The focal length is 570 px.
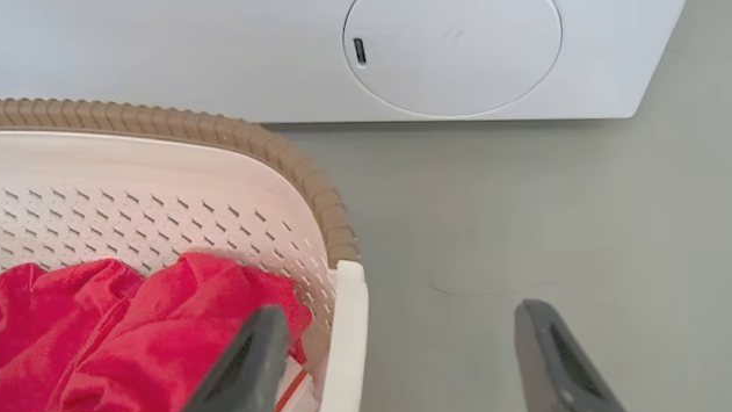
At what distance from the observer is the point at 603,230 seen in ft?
1.213

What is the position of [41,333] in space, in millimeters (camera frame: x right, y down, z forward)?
(-178, 70, 314)

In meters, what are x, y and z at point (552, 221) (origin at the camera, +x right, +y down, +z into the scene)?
(0.124, 0.010, 0.372)

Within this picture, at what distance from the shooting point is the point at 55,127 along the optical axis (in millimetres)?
264

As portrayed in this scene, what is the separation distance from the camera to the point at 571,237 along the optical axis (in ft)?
1.205

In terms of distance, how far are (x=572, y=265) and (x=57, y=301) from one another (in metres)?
0.307

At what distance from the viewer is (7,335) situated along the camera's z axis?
0.318 metres

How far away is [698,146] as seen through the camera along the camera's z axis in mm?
384

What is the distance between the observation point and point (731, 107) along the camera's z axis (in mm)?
388

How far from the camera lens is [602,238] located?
0.367m

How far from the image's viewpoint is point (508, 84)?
37.3 centimetres

